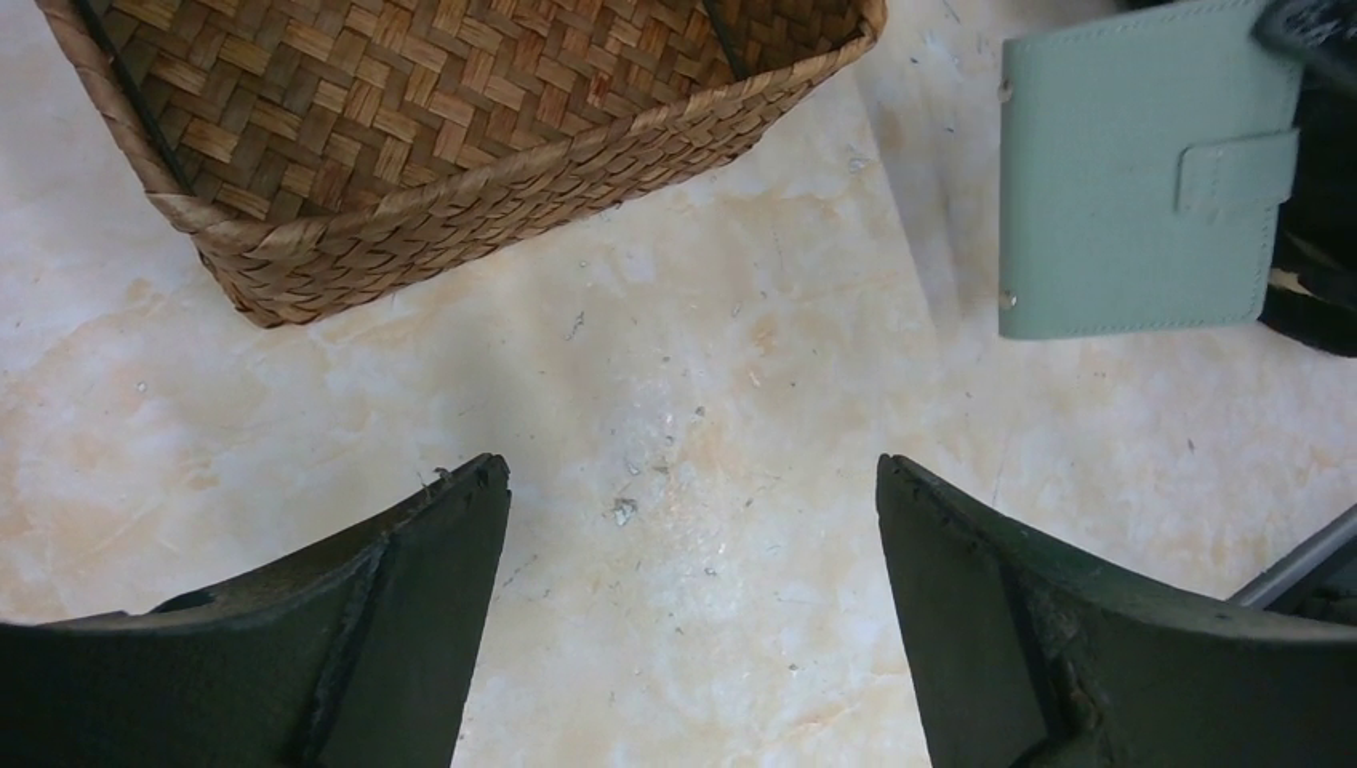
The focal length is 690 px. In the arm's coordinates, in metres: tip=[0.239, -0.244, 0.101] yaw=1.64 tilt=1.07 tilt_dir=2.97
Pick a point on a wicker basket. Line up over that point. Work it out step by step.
Wicker basket: pixel (388, 135)
Spot straight below the gripper: (586, 479)
Offset right in the image ≈ -0.067 m
Offset up in the image ≈ 0.104 m
Image right, in the arm's axes = (cos(yaw), sin(yaw)) = (cos(1.64), sin(1.64)) = (-0.069, 0.998)
Image up, in the arm's axes = (-sin(yaw), cos(yaw)) = (-0.998, -0.069)
Move = offset right × image right + offset up × image up = -0.067 × (-0.069, 0.998) + 0.104 × (-0.998, -0.069) = (-0.099, -0.074) m
New position = tip + move = (0.239, -0.244) + (-0.099, -0.074) = (0.140, -0.318) m
Length of the move = √((-0.099)² + (-0.074)²) = 0.124 m
Lined up already (within 0.02 m)? 0.124 ≥ 0.02, so no
